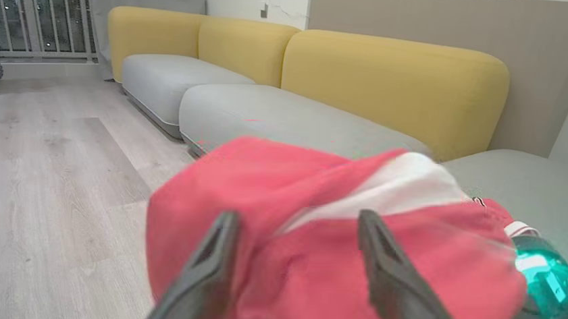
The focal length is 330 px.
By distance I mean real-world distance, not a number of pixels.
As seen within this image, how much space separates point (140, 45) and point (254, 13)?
0.93 m

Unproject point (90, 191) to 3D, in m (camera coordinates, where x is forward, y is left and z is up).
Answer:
(1.334, 0.757, -0.125)

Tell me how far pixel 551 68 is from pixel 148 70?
6.854 ft

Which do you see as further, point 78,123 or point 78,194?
point 78,123

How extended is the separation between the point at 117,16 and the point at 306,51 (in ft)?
5.51

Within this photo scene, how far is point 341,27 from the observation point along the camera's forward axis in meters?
1.94

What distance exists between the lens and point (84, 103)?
2.47 m

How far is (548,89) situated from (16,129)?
2.53 metres

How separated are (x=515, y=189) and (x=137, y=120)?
213.7cm

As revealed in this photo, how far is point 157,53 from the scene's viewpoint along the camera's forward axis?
2.77 meters

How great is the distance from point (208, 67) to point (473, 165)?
1.79 meters

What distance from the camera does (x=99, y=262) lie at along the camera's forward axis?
961 mm

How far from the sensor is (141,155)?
171.3 centimetres

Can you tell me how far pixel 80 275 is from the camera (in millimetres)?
906

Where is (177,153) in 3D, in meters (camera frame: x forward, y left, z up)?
(1.777, 0.553, 0.031)

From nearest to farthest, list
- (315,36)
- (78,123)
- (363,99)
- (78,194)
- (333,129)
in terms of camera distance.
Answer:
(333,129) < (78,194) < (363,99) < (315,36) < (78,123)

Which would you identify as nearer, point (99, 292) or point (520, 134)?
point (99, 292)

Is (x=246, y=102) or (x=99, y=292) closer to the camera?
(x=99, y=292)

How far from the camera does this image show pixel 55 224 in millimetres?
1113

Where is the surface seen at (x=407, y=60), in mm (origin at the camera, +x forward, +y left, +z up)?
(1311, -491, 397)

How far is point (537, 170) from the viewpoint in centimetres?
96.7

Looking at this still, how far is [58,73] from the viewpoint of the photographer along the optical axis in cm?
322.2

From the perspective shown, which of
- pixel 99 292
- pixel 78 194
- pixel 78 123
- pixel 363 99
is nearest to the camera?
pixel 99 292
